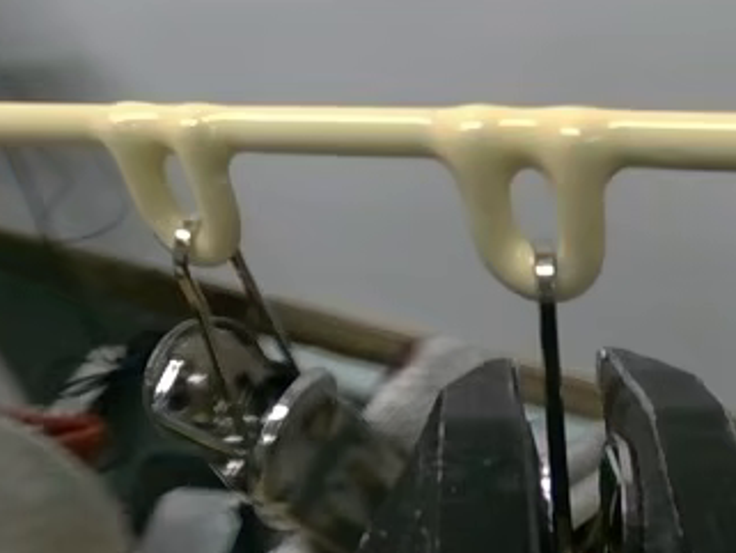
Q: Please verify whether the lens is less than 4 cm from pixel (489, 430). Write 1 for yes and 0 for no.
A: 0
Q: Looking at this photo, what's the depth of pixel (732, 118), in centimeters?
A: ~9.4 cm.
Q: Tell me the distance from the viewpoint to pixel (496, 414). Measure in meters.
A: ~0.081 m.
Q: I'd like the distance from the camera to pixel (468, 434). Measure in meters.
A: ~0.078 m.
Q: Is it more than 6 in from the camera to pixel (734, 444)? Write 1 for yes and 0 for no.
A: 0
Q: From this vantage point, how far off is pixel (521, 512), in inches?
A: ~2.7 in.
